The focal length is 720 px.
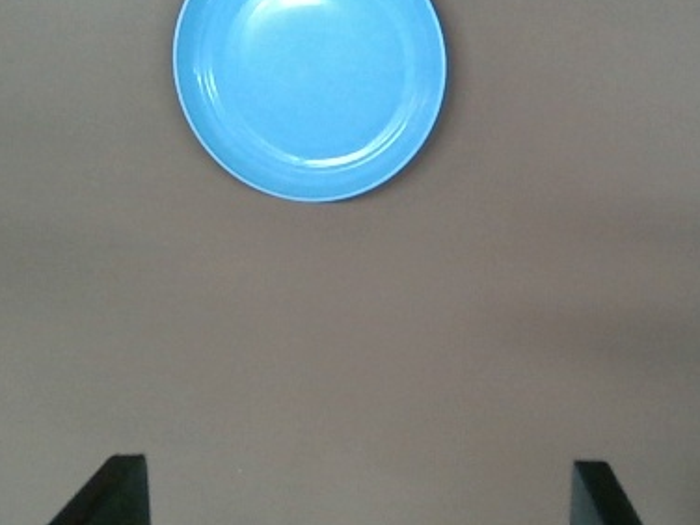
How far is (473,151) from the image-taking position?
21.35 inches

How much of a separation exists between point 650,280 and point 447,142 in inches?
7.69

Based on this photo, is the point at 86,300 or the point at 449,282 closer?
the point at 449,282

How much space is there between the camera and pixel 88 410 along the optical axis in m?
0.653

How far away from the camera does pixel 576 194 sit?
21.33 inches

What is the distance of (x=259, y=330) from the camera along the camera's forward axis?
1.999 ft

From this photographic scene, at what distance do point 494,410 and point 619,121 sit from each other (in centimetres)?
25.7

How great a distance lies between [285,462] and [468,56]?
1.233ft

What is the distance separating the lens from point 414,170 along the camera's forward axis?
1.813 ft

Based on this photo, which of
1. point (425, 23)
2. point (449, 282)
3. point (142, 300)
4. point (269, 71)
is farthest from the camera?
point (142, 300)

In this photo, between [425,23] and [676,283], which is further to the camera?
[676,283]

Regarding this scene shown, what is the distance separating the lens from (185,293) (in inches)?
23.92

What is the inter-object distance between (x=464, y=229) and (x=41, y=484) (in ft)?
1.458

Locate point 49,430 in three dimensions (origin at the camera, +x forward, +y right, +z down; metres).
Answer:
(0.664, -0.261, 0.146)

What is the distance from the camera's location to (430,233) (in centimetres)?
56.6

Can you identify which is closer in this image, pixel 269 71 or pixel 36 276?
pixel 269 71

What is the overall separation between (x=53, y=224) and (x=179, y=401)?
180 millimetres

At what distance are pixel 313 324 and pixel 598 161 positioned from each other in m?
0.262

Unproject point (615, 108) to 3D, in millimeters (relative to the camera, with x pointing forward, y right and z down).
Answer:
(519, 199, -115)

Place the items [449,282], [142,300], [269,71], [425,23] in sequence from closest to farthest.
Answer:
1. [425,23]
2. [269,71]
3. [449,282]
4. [142,300]

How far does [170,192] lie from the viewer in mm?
583

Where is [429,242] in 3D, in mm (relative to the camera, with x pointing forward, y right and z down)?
(568, 63, -16)

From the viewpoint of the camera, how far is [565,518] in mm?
628
